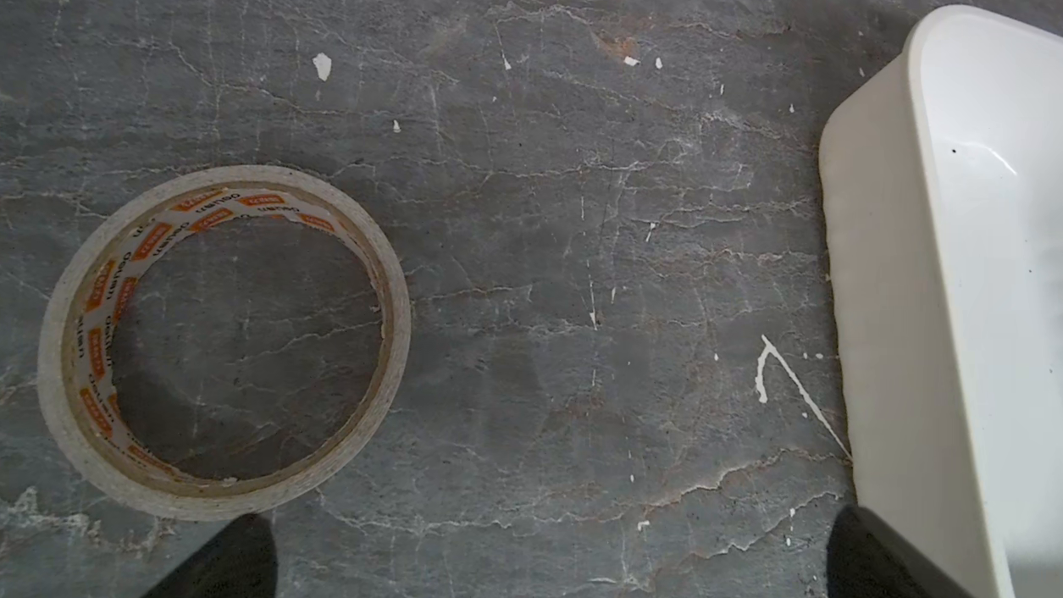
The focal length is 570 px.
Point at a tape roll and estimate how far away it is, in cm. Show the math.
Pixel: (58, 359)
Opposite edges: (116, 211), (331, 475)
Apparent span = sqrt((331 - 116)^2 + (475 - 211)^2) = 340 px
True span ≈ 9.1 cm
Depth = focal length * true span / apparent span = 570 * 9.1 / 340 = 15.3 cm
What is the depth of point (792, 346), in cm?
23.9
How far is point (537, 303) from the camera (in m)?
0.21
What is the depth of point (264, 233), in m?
0.19
